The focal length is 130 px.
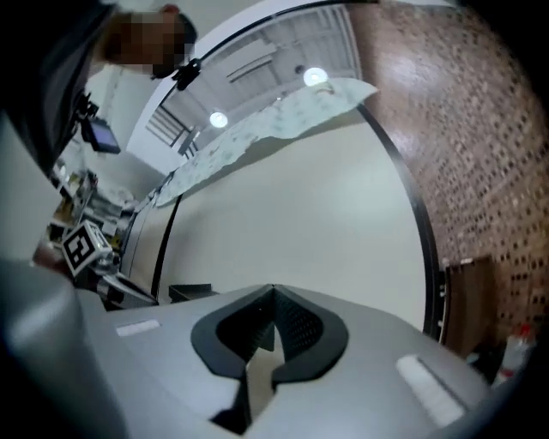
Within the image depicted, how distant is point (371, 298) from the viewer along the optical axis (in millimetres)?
127

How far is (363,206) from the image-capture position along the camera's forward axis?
0.572 ft

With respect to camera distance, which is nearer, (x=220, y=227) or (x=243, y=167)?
(x=220, y=227)

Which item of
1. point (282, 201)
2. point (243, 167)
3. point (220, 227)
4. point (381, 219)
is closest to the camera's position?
point (381, 219)

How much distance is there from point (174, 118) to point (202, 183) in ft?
10.973

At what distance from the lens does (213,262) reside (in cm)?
29.6

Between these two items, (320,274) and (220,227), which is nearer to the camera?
(320,274)

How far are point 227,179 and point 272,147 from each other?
0.588 feet

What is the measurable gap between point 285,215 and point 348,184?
12.5 centimetres

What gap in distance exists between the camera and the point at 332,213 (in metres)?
0.197

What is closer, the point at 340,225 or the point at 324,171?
the point at 340,225

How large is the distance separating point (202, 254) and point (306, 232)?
294 mm

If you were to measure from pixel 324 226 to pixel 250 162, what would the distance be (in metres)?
0.304

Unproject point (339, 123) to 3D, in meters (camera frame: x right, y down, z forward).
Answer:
(0.157, -0.241, 0.257)

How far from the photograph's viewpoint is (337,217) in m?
0.190

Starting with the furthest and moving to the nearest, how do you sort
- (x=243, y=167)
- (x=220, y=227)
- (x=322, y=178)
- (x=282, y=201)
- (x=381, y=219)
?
(x=243, y=167) → (x=220, y=227) → (x=282, y=201) → (x=322, y=178) → (x=381, y=219)

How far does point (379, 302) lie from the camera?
4.73 inches

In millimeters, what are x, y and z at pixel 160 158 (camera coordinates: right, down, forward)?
(-2041, -1102, 1714)

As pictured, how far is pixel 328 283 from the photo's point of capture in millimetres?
163

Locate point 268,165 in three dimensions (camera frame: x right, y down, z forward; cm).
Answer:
(-2.1, -14.5, 32.5)

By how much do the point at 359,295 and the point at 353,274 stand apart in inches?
1.12

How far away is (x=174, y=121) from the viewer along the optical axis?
7.110 feet

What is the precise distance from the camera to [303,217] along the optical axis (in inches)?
8.69
